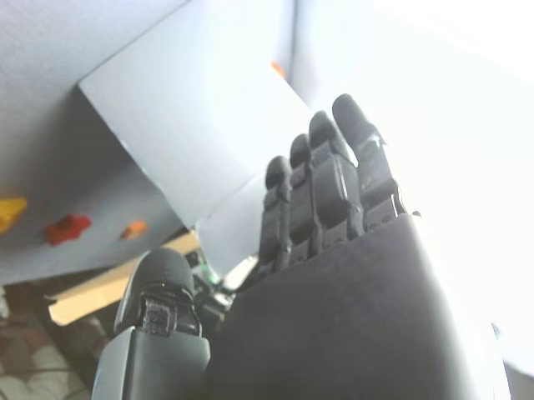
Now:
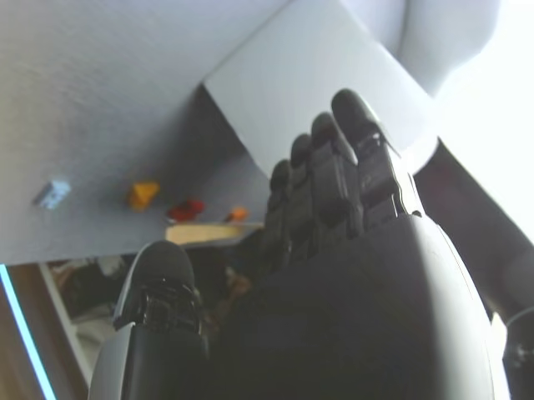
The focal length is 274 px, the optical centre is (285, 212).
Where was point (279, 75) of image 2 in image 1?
[166, 82]
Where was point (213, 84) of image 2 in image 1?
[89, 87]
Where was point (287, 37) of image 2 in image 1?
[172, 45]
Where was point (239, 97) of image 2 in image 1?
[121, 101]
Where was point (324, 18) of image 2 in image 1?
[209, 31]
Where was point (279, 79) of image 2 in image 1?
[165, 86]
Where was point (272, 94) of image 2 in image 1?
[158, 101]
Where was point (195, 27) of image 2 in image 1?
[64, 25]
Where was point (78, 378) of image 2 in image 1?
out of view
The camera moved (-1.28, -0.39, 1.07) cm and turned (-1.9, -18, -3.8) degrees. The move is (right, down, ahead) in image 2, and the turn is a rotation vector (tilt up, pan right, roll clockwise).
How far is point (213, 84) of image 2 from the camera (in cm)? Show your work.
Match in image 1: (89, 87)
Lens distortion: small
With the camera's turn undone = (89, 87) rotated by (1.9, 18, 3.8) degrees = (204, 86)
Disparity in x = 204 - 213 = -9 px, too small to triangulate
Depth ≈ 25.8 cm
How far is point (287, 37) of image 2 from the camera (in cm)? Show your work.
Match in image 1: (172, 45)
Lens distortion: small
With the camera's turn undone = (172, 45) rotated by (1.9, 18, 3.8) degrees = (273, 40)
Disparity in x = 273 - 287 = -14 px
Pixels from centre = 273 - 285 = -12 px
Depth = (focal length · move right - pixels from centre · move ahead) / disparity = (274 · (-1.28) - (-12) · 1.07) / (-14) = (-350.72 - (-12.84)) / (-14) = -337.88 / (-14) = 24.1 cm
